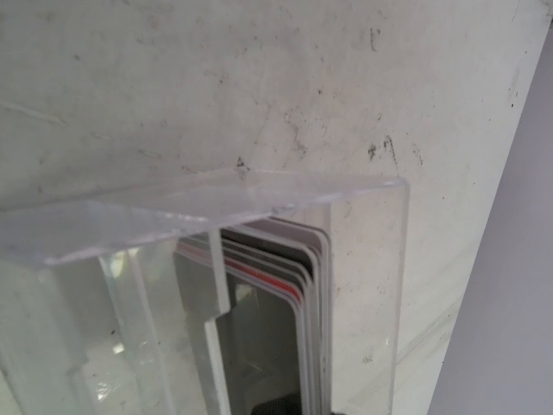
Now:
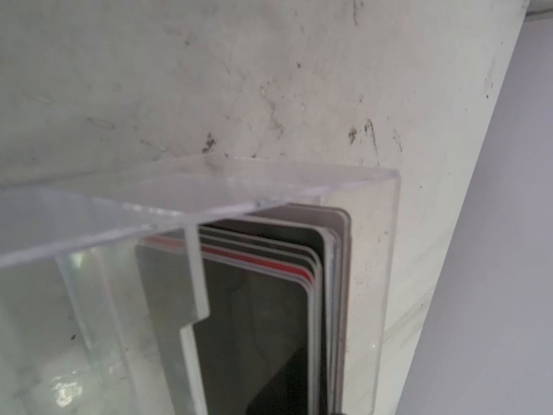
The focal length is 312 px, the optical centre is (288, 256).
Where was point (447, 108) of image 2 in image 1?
[469, 120]
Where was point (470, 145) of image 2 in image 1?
[494, 155]
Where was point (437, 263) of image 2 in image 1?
[463, 274]
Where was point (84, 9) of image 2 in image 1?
[139, 62]
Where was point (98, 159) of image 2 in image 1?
[147, 184]
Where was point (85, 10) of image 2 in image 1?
[140, 63]
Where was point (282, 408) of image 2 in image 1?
moved
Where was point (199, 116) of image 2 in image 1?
[230, 143]
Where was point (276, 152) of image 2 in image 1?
[299, 171]
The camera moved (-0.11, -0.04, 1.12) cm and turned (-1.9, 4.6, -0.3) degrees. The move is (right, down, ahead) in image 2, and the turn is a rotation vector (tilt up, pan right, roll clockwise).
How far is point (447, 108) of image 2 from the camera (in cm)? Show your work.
Same point in image 1: (469, 120)
Lens distortion: small, but non-square pixels can throw off triangulation
Depth by eye ≈ 26.6 cm
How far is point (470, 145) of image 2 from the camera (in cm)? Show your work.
Same point in image 1: (494, 155)
Lens distortion: small, but non-square pixels can throw off triangulation
Depth by eye ≈ 33.4 cm
